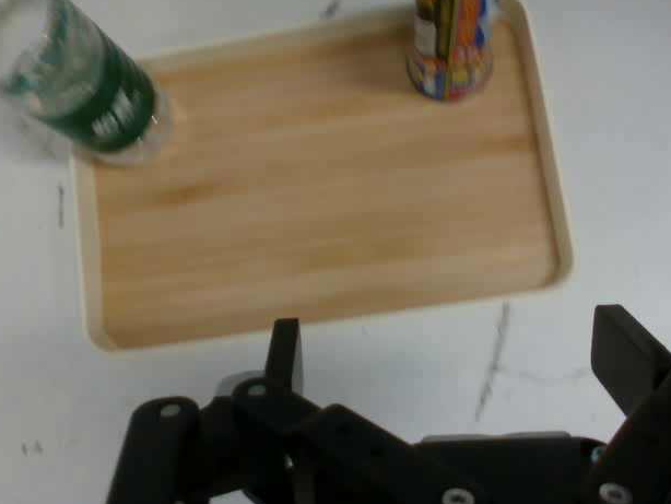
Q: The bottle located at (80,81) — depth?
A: Seen from the camera, the bottle located at (80,81) lies at a depth of 33.1 cm.
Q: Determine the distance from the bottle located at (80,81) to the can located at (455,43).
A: The direct distance between the bottle located at (80,81) and the can located at (455,43) works out to 19.4 cm.
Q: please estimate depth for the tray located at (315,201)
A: The depth of the tray located at (315,201) is 42.0 cm.
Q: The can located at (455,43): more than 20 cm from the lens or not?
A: Yes.
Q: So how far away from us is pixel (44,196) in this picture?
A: From the viewpoint of this photo, pixel (44,196) is 45.0 cm away.
